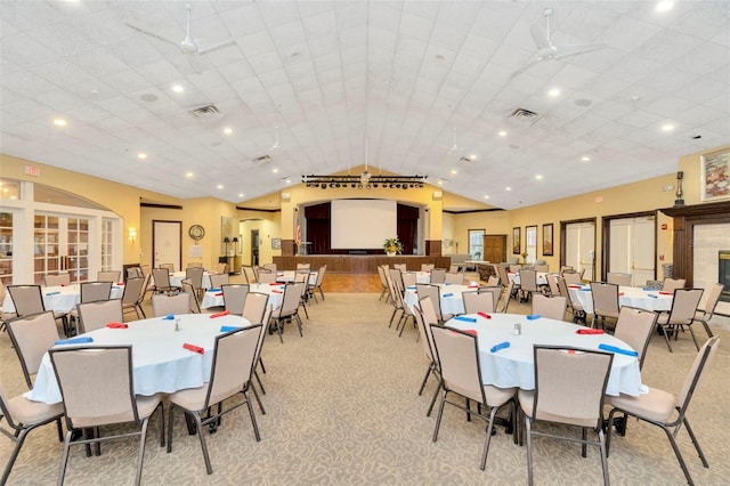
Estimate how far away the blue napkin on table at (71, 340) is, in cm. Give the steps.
Edges: (55, 341), (93, 339)
True size ≈ 29.0 cm
Size in the image = √((93 − 55)² + (341 − 339)²) = 38 px
Focal length ≈ 360 px
Distance from the camera = focal length × true size / size in the image = 360 × 29.0 / 38 = 274.7 cm
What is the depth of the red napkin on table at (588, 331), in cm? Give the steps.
Edges: (575, 331), (604, 331)
True size ≈ 24.9 cm
Size in the image = 604 − 575 = 29 px
Distance from the camera = focal length × true size / size in the image = 360 × 24.9 / 29 = 309.1 cm
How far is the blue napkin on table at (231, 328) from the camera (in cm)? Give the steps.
Edges: (220, 327), (242, 327)
True size ≈ 20.2 cm
Size in the image = 242 − 220 = 22 px
Distance from the camera = focal length × true size / size in the image = 360 × 20.2 / 22 = 330.5 cm
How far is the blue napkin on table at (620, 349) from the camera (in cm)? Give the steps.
Edges: (598, 345), (637, 354)
True size ≈ 29.3 cm
Size in the image = √((637 − 598)² + (354 − 345)²) = 40 px
Distance from the camera = focal length × true size / size in the image = 360 × 29.3 / 40 = 263.7 cm
